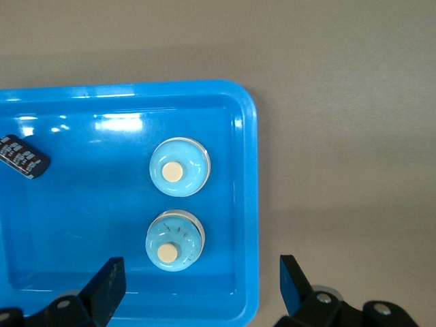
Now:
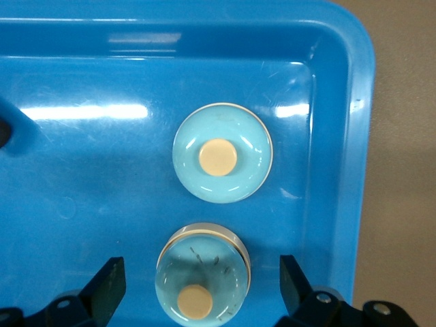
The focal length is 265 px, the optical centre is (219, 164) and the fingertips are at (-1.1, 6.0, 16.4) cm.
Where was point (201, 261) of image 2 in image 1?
[170, 230]
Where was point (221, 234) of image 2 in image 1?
[183, 215]
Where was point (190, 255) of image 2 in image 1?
[163, 227]
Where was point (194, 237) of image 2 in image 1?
[166, 217]
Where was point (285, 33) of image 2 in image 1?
[207, 97]
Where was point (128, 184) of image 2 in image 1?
[126, 189]
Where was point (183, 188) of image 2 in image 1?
[158, 189]
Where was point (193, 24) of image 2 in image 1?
[158, 97]
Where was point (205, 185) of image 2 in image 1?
[169, 187]
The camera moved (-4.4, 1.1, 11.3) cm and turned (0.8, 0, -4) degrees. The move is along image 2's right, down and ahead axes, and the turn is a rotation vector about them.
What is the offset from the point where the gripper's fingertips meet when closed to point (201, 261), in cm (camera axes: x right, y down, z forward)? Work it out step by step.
Match in image 1: (170, 230)
Lens distortion: small
With the camera's turn undone = (170, 230) rotated by (-0.8, 0, 4) degrees = (165, 230)
Parallax in x = 165 - 201 = -36 px
Pixels from centre = 165 - 219 = -54 px
Depth = (focal length · move right - pixels from centre · move ahead) / parallax = (265 · (-4.4) - (-54) · 11.3) / (-36) = (-1166 - (-610.2)) / (-36) = -555.8 / (-36) = 15.4 cm
Right of the camera = (x - centre x) · depth / focal length = (201 - 219) · 15.4 / 265 = -1.0 cm
Down from the camera = (y - centre y) · depth / focal length = (261 - 164) · 15.4 / 265 = 5.6 cm
Offset = (right, down, depth) - fingertips = (-1.0, 5.6, 15.4) - (-1.1, 6.0, 16.4) = (0.1, -0.4, -1.0) cm
Would closing now pinch that exact spot? yes
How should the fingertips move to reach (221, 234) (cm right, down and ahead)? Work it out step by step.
Match in image 1: (183, 215)
Lens distortion: small
With the camera's turn undone = (183, 215) rotated by (-0.8, 0, 4) degrees = (179, 216)
Parallax in x = 179 - 221 = -42 px
Pixels from centre = 179 - 219 = -40 px
Depth = (focal length · move right - pixels from centre · move ahead) / parallax = (265 · (-4.4) - (-40) · 11.3) / (-42) = (-1166 - (-452)) / (-42) = -714 / (-42) = 17.0 cm
Right of the camera = (x - centre x) · depth / focal length = (221 - 219) · 17.0 / 265 = 0.1 cm
Down from the camera = (y - centre y) · depth / focal length = (234 - 164) · 17.0 / 265 = 4.5 cm
Offset = (right, down, depth) - fingertips = (0.1, 4.5, 17.0) - (-1.1, 6.0, 16.4) = (1.2, -1.5, 0.6) cm
Would closing now pinch that exact spot? maybe
